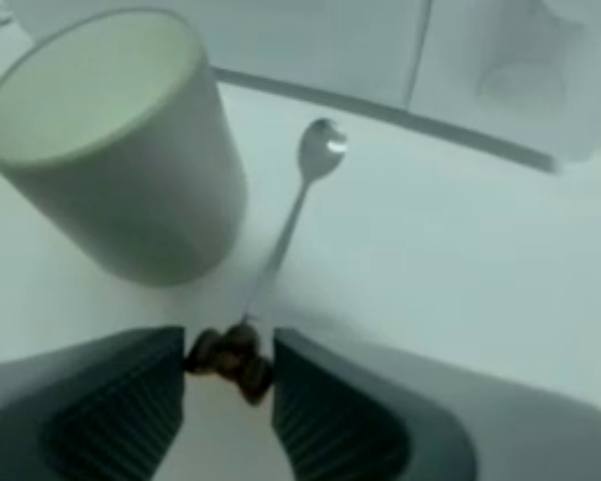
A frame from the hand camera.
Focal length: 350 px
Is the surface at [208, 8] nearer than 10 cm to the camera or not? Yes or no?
no
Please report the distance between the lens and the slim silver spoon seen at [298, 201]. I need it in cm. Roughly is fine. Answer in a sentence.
The camera is separated from the slim silver spoon seen at [298, 201] by 17 cm.
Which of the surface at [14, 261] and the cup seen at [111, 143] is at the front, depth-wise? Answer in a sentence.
Between the surface at [14, 261] and the cup seen at [111, 143], the one more in the foreground is the cup seen at [111, 143].
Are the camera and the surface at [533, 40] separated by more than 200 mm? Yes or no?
no
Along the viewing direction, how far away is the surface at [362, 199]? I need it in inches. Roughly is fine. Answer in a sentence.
The camera sees the surface at [362, 199] at a depth of 7 in.
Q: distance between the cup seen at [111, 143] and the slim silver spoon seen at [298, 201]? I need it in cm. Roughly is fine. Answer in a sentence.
The distance separating the cup seen at [111, 143] and the slim silver spoon seen at [298, 201] is roughly 10 cm.
